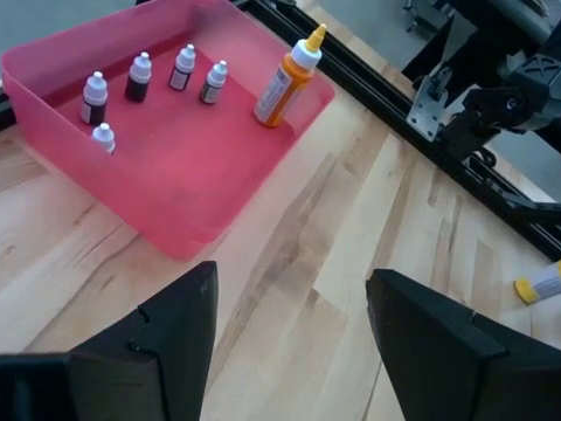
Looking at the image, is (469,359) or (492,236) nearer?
(469,359)

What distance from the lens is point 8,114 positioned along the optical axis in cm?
27.3

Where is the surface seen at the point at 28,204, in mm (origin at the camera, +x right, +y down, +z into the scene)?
(-179, -5, 258)

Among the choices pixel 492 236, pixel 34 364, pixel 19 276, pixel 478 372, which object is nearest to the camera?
pixel 34 364

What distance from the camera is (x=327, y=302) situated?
34.1 cm

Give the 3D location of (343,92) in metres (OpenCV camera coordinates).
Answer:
(0.090, -0.171, 0.556)

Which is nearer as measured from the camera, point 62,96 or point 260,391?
point 260,391

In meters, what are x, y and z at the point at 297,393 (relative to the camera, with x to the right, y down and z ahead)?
(0.012, 0.137, 0.283)

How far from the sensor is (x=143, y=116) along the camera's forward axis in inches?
13.78

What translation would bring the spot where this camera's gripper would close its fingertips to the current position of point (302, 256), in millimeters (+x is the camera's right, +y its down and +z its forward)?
(15, 23, 245)

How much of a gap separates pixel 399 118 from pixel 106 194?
0.43 metres

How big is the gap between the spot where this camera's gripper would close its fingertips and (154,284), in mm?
193

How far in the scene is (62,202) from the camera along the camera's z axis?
10.65 inches

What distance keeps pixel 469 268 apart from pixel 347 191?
0.601 ft

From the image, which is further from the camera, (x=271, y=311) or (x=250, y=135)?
(x=250, y=135)

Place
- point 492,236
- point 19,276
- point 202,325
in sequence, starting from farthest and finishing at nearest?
1. point 492,236
2. point 19,276
3. point 202,325

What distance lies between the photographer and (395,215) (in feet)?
1.50

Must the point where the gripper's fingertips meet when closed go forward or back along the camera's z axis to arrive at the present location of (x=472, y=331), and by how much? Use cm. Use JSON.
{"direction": "back", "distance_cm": 4.1}

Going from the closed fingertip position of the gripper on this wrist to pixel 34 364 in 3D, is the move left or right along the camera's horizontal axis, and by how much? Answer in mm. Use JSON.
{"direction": "left", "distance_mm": 28}

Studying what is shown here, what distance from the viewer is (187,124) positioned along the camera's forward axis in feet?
1.22

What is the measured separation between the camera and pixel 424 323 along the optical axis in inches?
3.07

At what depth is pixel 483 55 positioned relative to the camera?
0.67 metres

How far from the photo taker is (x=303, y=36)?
54.9cm

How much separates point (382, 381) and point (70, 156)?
12.05 inches

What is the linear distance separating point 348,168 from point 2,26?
5.192ft

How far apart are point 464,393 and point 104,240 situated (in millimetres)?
261

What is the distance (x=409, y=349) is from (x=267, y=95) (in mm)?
357
